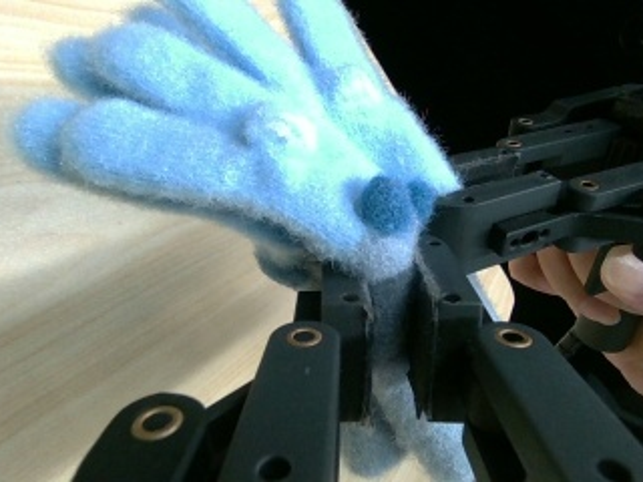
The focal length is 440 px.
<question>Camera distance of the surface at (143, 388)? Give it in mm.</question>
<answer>Somewhere near 168mm.</answer>
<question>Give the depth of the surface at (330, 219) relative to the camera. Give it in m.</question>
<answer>It's about 0.087m away.</answer>
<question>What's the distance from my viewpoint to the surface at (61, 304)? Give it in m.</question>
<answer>It's about 0.160m away.</answer>
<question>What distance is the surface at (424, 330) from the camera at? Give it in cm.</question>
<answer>7.8cm from the camera.</answer>
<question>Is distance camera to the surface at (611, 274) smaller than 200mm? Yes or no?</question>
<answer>Yes</answer>
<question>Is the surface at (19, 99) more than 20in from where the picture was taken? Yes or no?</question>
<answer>No</answer>
